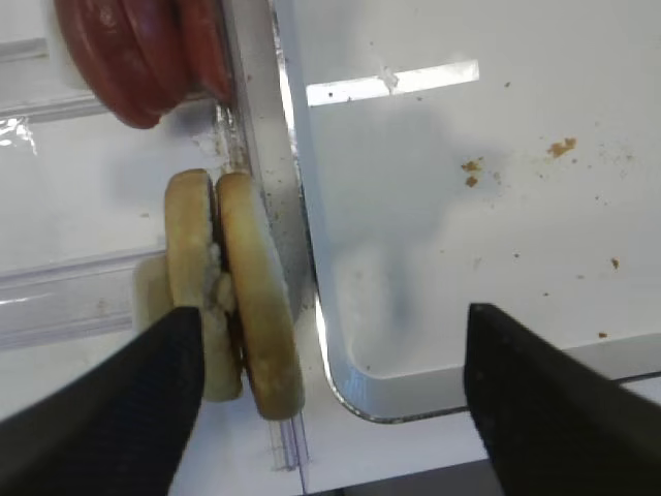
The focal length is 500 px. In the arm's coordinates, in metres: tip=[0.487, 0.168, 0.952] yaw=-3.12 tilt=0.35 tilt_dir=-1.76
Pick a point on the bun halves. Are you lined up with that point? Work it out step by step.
Bun halves: pixel (260, 300)
Spot straight below the gripper: (313, 277)
Offset right in the picture ≈ -0.019 m
Offset up in the picture ≈ 0.004 m
Picture right, in the arm's axes = (cos(yaw), sin(yaw)) = (cos(-3.12), sin(-3.12)) = (-1.000, -0.022)
Picture up, in the arm's axes = (-sin(yaw), cos(yaw)) = (0.022, -1.000)
Move = offset right * picture right + offset up * picture up = -0.019 * (-1.000, -0.022) + 0.004 * (0.022, -1.000) = (0.019, -0.004) m
Goal = tip + move = (0.487, 0.168) + (0.019, -0.004) = (0.506, 0.164) m
Distance to move = sqrt(0.019^2 + (-0.004)^2) = 0.019 m
Lined up (within 0.02 m)? 0.019 < 0.02, so yes
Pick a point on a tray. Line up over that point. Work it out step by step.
Tray: pixel (413, 238)
Spot straight below the gripper: (313, 277)
Offset right in the picture ≈ 0.049 m
Offset up in the picture ≈ 0.017 m
Picture right, in the arm's axes = (cos(yaw), sin(yaw)) = (cos(-3.12), sin(-3.12)) = (-1.000, -0.022)
Picture up, in the arm's axes = (-sin(yaw), cos(yaw)) = (0.022, -1.000)
Move = offset right * picture right + offset up * picture up = 0.049 * (-1.000, -0.022) + 0.017 * (0.022, -1.000) = (-0.049, -0.018) m
Goal = tip + move = (0.487, 0.168) + (-0.049, -0.018) = (0.438, 0.150) m
Distance to move = sqrt((-0.049)^2 + (-0.018)^2) = 0.052 m
Lined up already (within 0.02 m)? 0.052 >= 0.02, so no
